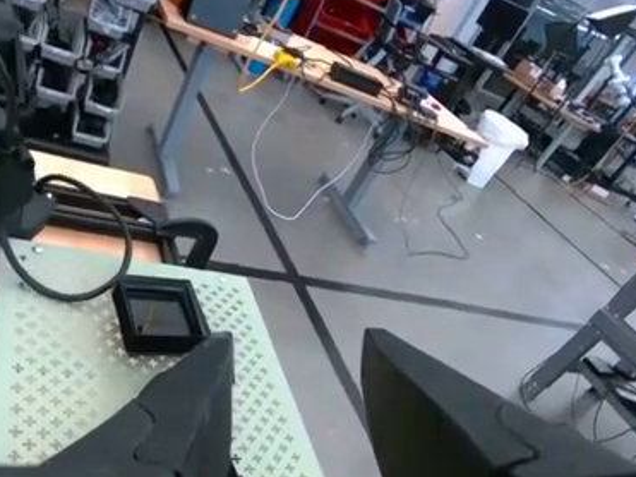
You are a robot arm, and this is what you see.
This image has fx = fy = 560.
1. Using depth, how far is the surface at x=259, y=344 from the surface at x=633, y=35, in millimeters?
approx 6086 mm
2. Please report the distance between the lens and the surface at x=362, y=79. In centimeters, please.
About 256.7 cm.
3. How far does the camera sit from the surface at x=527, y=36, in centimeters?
The depth is 545.7 cm.
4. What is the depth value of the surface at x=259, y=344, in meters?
0.472 m or so.
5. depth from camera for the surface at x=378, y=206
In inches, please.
140.1 in.
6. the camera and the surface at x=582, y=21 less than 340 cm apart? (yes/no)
No
